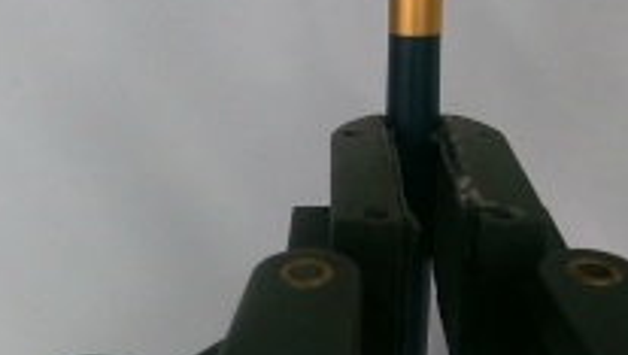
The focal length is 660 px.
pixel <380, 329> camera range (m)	0.08
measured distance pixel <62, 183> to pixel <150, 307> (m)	0.04
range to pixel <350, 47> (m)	0.15
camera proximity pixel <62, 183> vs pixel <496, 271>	pixel <496, 271>
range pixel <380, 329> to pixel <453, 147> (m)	0.03
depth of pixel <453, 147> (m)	0.09
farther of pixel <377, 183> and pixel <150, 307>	pixel <150, 307>
